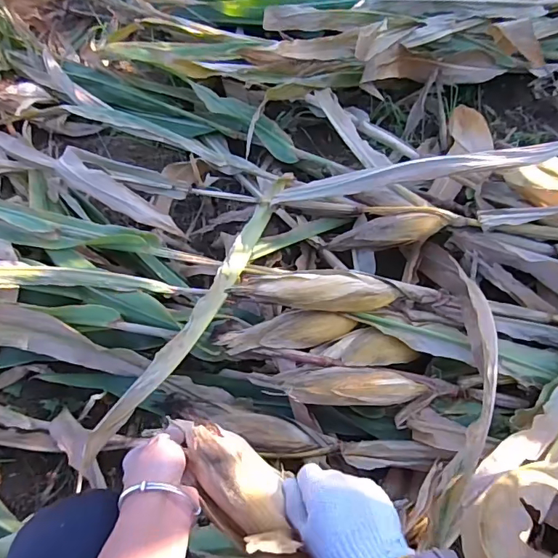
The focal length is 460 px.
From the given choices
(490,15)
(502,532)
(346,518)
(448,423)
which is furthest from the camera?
(490,15)

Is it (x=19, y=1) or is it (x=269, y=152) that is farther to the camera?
(x=19, y=1)

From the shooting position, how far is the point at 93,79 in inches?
49.14

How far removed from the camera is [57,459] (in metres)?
0.836

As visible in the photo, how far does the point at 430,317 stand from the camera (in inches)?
31.43

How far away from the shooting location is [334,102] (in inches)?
41.26

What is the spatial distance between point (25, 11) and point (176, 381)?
123.3 centimetres

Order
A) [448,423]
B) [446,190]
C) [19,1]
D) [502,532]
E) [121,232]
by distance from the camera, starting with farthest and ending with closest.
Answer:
[19,1]
[446,190]
[121,232]
[448,423]
[502,532]

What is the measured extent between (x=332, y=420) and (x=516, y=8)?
1.102 metres

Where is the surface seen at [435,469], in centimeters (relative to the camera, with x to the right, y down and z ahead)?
(22.0, 26.8, 63.1)

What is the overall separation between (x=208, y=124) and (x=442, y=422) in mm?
850

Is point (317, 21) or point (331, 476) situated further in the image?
point (317, 21)

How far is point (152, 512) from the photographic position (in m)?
0.372

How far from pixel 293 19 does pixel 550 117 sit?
663mm

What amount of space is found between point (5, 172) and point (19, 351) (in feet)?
1.381

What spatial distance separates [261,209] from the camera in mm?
917

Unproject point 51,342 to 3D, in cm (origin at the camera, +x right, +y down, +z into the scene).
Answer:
(-38.5, 10.9, 82.1)

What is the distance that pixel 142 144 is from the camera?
119.6 cm

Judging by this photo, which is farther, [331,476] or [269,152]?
[269,152]

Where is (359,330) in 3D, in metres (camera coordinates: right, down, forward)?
(0.138, 0.089, 0.780)

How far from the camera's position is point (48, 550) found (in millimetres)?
365

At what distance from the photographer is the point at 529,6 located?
3.708 feet

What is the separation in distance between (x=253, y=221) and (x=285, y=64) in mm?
398
